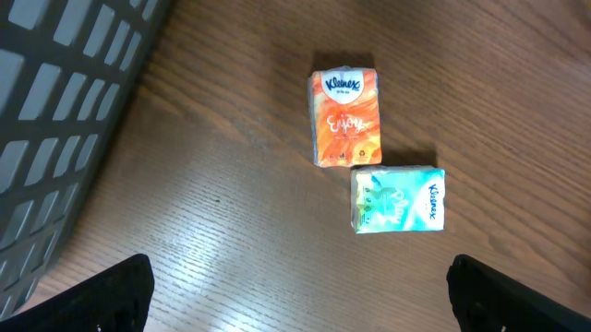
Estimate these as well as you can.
Prompt: Actual length of the orange Kleenex pack seen at (343, 87), please.
Response: About 0.076 meters

Prompt: Work out how far the orange Kleenex pack seen at (343, 87) is from the camera's viewpoint.
Response: About 0.229 meters

Prompt: Could you tell me how long the pale green packet seen at (397, 193) is in the real world?
Response: About 0.073 meters

Prompt: what is distance of the pale green packet seen at (397, 193) to the camera
Response: About 0.237 meters

Prompt: What width must the gripper clear to close on the pale green packet seen at (397, 193)?
Response: About 0.051 meters

